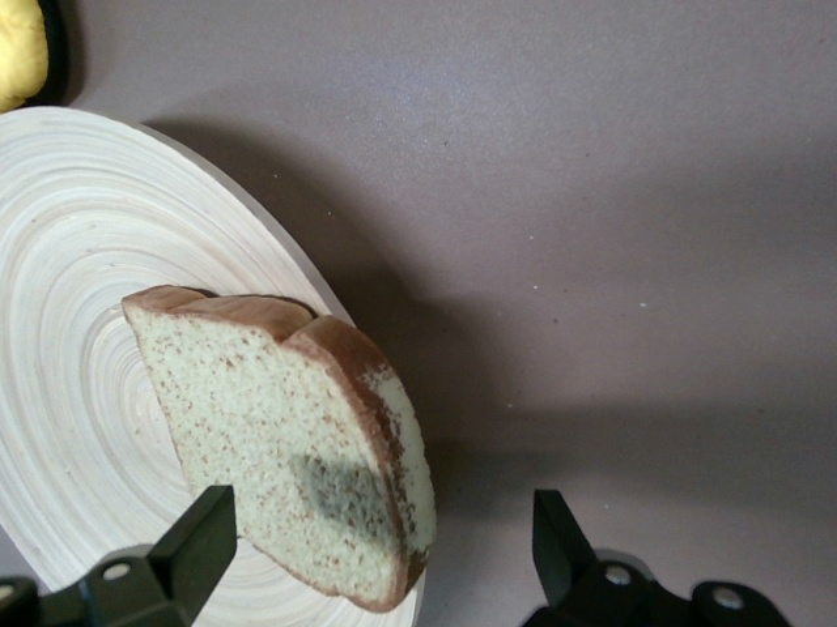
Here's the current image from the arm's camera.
Sideways, where's the bread at (281, 438) compared to the fingertips, in meters? No need to be exact. Use signs: + is left. +0.03
Suppose you drive the end effector forward by 0.04 meters. Would you still come up short of the plate at (79, 328)? Return a boolean. true
Should the arm shift up or down, in the image from its camera, to be aimed at the bread at (281, 438)? up
From the camera, how far is the bread at (281, 438), in meters? No need to be exact. 0.16
You're trying to reach the plate at (79, 328). Move left or right? left
